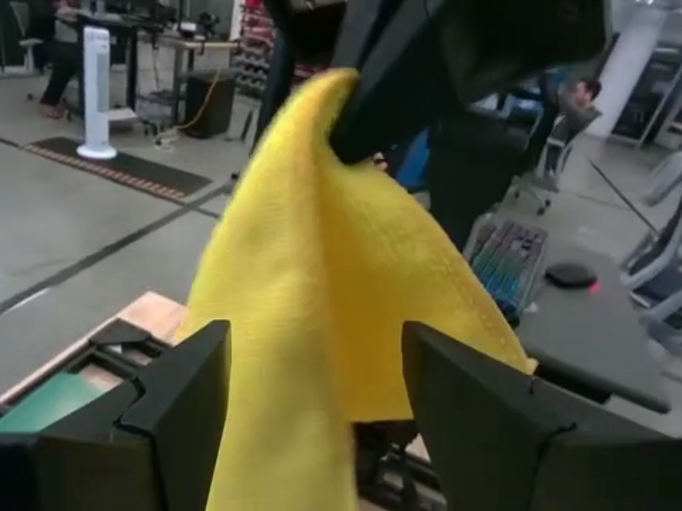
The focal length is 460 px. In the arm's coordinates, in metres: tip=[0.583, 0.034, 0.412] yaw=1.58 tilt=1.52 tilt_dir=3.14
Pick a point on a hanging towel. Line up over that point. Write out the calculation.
Hanging towel: at (313, 284)
Going straight down, the gripper lands at: (317, 339)
Error right in the image ≈ -0.004 m
Error up in the image ≈ 0.005 m
Image right, in the arm's axes = (cos(yaw), sin(yaw)) = (cos(1.58), sin(1.58)) = (-0.009, 1.000)
Image up, in the arm's axes = (-sin(yaw), cos(yaw)) = (-1.000, -0.009)
Move = error right * image right + error up * image up = -0.004 * (-0.009, 1.000) + 0.005 * (-1.000, -0.009) = (-0.005, -0.004) m
Goal = tip + move = (0.583, 0.034) + (-0.005, -0.004) = (0.578, 0.030) m
Distance to move = sqrt((-0.005)^2 + (-0.004)^2) = 0.006 m
Lined up before the move (within 0.02 m)? 0.006 < 0.02, so yes
